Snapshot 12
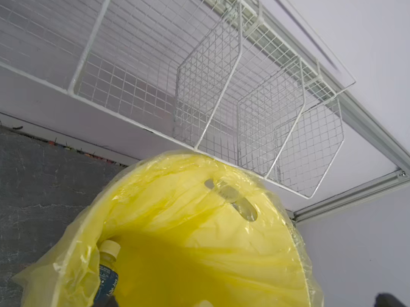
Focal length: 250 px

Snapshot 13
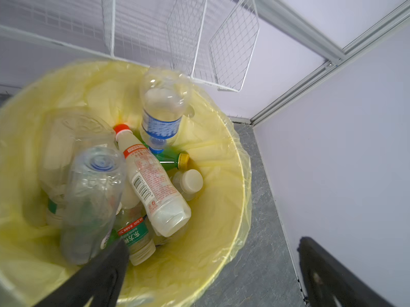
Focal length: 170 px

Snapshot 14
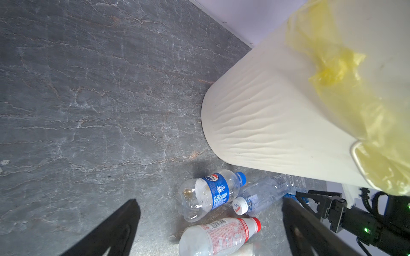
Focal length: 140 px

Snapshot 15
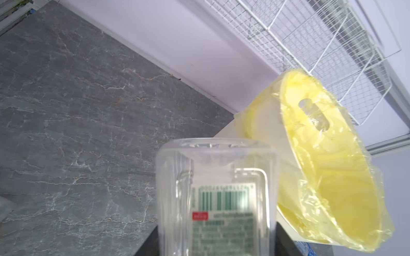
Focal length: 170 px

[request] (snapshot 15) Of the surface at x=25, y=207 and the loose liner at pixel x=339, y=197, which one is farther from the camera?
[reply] the loose liner at pixel x=339, y=197
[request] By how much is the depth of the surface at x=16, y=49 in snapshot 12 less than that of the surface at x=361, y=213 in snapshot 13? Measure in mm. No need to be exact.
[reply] 104 mm
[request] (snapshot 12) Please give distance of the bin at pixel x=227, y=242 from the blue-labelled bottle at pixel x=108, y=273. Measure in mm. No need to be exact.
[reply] 181 mm
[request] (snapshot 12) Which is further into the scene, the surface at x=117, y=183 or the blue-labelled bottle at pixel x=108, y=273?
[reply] the blue-labelled bottle at pixel x=108, y=273
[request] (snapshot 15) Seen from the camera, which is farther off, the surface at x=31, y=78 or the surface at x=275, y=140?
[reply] the surface at x=31, y=78
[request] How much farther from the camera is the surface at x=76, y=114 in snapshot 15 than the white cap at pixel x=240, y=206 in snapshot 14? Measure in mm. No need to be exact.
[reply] 56 mm
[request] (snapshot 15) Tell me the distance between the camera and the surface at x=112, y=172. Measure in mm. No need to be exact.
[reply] 356 mm
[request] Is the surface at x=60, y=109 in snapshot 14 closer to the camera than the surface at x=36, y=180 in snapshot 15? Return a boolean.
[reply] true
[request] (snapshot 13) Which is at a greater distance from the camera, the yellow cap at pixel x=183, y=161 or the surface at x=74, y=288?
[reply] the yellow cap at pixel x=183, y=161
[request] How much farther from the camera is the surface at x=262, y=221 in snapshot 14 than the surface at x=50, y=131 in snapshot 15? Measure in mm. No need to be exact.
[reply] 63 mm
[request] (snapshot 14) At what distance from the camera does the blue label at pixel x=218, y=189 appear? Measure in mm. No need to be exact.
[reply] 266 mm
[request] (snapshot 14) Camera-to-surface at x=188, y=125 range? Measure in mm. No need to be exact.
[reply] 316 mm
